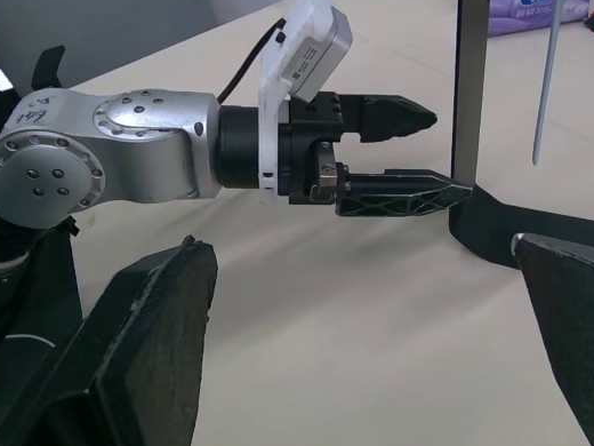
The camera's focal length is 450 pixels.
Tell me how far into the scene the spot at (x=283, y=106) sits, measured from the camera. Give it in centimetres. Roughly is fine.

24 centimetres.

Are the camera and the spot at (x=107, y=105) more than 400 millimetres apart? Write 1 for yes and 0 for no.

0

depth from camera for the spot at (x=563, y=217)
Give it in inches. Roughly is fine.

11 inches.

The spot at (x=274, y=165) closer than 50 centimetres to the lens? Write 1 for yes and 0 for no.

1

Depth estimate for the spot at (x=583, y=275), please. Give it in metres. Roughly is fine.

0.07 metres.

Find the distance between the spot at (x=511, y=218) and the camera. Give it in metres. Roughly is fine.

0.29 metres.

